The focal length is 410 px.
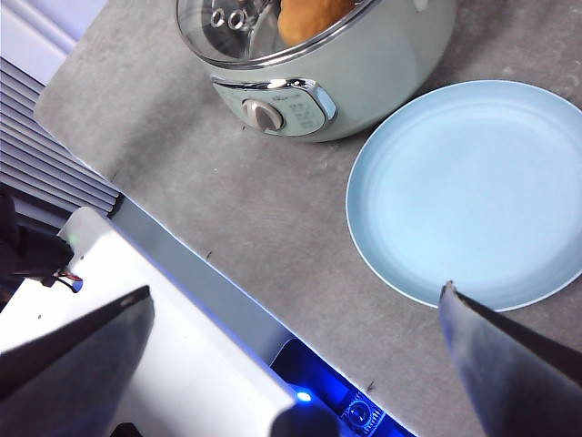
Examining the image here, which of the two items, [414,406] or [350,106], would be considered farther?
[350,106]

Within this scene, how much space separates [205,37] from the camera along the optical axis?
15.16 inches

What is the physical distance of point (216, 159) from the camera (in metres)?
0.49

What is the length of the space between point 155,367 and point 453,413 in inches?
11.49

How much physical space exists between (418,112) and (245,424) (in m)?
0.32

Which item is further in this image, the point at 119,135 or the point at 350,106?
the point at 119,135

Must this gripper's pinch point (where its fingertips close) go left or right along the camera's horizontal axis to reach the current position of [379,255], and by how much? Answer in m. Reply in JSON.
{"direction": "right", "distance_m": 0.070}

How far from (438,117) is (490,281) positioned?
155 millimetres

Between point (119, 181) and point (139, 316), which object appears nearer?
point (139, 316)

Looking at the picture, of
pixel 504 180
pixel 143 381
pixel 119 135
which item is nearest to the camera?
pixel 504 180

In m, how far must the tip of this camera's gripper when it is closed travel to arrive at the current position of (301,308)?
0.25

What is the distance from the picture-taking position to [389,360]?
331 millimetres

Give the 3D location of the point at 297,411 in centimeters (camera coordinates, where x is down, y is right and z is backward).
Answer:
(16.5, -0.1, -35.0)

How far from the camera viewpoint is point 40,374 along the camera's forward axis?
0.260ft

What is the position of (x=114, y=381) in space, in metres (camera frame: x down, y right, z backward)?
(0.042, -0.047, -0.106)

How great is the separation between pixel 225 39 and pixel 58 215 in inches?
55.42

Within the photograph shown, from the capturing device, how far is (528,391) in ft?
0.30

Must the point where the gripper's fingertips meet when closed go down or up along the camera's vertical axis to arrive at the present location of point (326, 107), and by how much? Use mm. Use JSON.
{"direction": "up", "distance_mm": 119}

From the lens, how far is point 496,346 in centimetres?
10.1

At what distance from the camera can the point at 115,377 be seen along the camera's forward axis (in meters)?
0.11

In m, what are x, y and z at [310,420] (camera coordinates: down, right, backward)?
(0.169, 0.010, -0.342)

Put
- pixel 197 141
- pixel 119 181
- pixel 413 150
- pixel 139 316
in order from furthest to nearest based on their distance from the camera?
pixel 119 181 > pixel 197 141 > pixel 413 150 > pixel 139 316

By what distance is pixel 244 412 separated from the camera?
1.223 feet

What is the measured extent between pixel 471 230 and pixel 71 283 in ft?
1.59

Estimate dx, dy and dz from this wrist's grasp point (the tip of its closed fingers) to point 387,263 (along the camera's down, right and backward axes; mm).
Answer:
(14, 76, -215)

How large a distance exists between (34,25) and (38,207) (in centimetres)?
60.5

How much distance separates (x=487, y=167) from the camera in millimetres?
348
